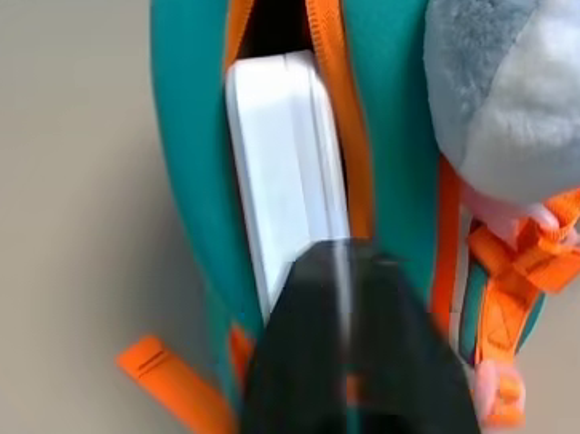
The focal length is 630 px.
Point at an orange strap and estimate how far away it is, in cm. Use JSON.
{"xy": [152, 364], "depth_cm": 32.4}
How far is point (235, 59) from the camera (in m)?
0.171
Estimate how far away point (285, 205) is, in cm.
17.0
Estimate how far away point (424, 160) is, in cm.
17.2
